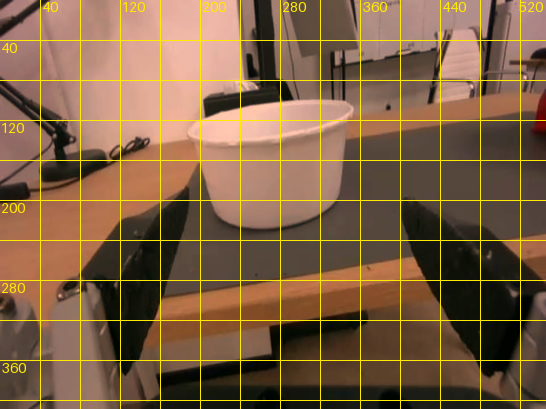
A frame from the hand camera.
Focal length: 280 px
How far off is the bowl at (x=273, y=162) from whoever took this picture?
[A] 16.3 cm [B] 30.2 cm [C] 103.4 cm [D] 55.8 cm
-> [B] 30.2 cm
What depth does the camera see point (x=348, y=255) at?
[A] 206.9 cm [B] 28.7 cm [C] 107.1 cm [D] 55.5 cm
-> [B] 28.7 cm
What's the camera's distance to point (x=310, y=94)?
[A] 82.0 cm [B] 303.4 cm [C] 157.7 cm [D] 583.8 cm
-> [B] 303.4 cm
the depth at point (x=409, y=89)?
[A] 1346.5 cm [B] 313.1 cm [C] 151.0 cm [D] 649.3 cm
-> [B] 313.1 cm
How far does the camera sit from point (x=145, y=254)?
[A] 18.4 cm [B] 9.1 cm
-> [B] 9.1 cm
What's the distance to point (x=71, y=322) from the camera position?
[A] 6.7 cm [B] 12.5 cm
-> [A] 6.7 cm
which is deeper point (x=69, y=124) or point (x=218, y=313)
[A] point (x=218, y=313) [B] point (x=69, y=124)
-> [B] point (x=69, y=124)
